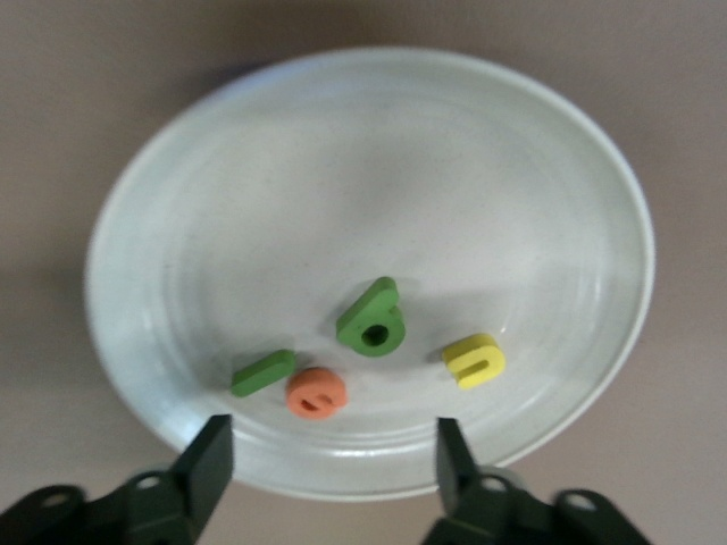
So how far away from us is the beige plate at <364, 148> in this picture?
The beige plate at <364, 148> is at a depth of 14.5 centimetres.
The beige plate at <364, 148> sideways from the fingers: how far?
In the left-right direction, the beige plate at <364, 148> is displaced from the claw by 1.0 centimetres to the right.
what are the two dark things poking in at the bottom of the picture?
the gripper's fingers
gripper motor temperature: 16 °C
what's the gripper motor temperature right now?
the gripper motor is at 16 °C.
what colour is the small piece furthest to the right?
yellow
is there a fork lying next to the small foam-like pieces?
no, there's no fork there.
